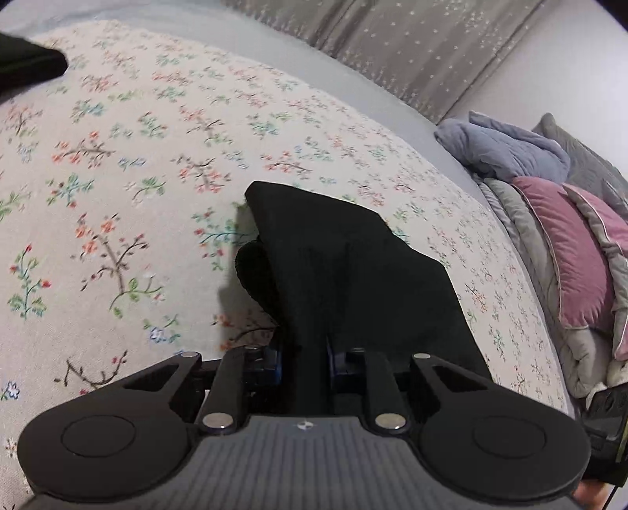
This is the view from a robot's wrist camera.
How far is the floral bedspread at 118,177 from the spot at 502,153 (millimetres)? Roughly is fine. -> About 1105 millimeters.
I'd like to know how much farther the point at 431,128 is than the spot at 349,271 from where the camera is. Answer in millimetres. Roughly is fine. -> About 879 millimeters.
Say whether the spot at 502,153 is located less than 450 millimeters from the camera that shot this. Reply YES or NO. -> NO.
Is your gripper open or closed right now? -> My gripper looks closed or nearly closed, with its jaws together around some dark fabric.
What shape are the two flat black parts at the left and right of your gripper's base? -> They are rounded, roughly like discs, with arms that extend toward the middle.
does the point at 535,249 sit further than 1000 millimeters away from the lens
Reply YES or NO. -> NO.
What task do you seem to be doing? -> I seem to be handling or folding a piece of black fabric on a bed.
